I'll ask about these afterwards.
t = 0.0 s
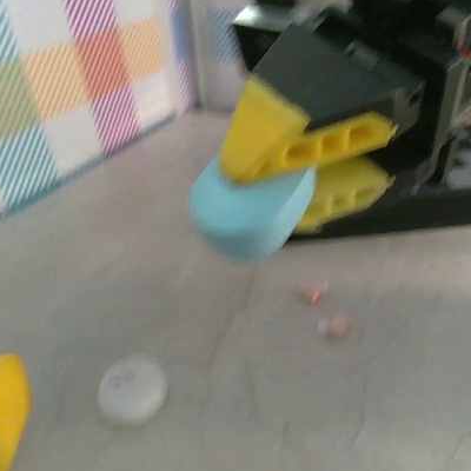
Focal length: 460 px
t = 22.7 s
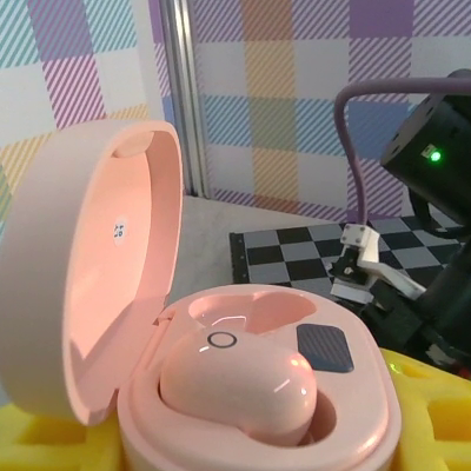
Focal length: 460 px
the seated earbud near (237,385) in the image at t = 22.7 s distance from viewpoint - 5.8 centimeters
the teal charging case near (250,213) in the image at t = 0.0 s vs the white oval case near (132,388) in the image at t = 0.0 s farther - The white oval case
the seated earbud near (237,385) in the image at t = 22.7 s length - 2.1 centimeters
